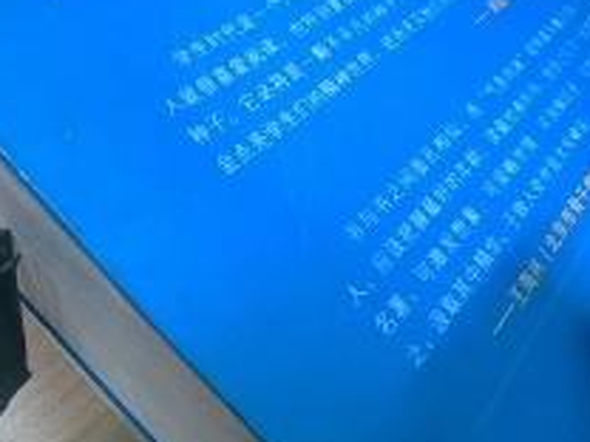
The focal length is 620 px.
which of point (523, 230) and point (344, 429) does the camera see from farther away Point (523, 230)
How far into the scene is point (282, 32), counting from the camera? No need to be exact. 10 cm
At what distance from the camera does point (214, 290) appear? No need to be exact. 8 cm
Any idea how far point (282, 32) is from point (543, 440)? No need to be exact. 7 cm
point (543, 440) further than 20 cm from cam
Answer yes or no. No
How far back from the lens is point (452, 315)? No need to be exact. 9 cm
